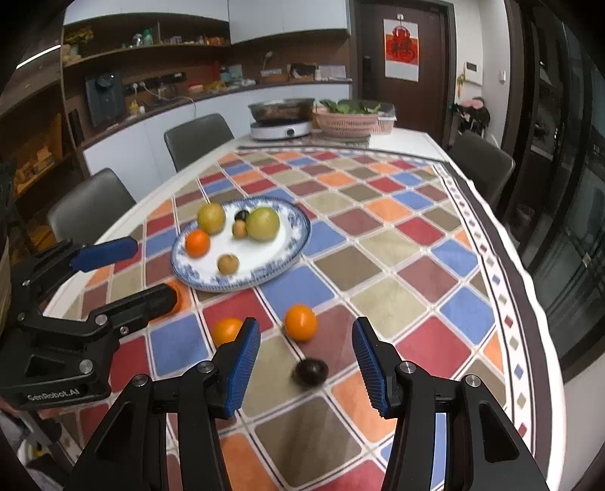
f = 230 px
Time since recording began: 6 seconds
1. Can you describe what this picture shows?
Black gripper jaws with blue tips reach over a dining table covered in a colourful diamond-patterned cloth, with fruit lying on and around a blue-and-white plate.
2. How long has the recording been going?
The recording has been going for 6 seconds.
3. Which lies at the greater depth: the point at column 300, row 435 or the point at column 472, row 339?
point at column 472, row 339
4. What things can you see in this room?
I can see a table with a colourful checked cloth, a plate of fruit, a pan, a pink basket of greens, chairs, shelves, a door and some black grippers.
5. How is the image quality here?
Fairly bright, slightly soft, with wide-angle distortion.
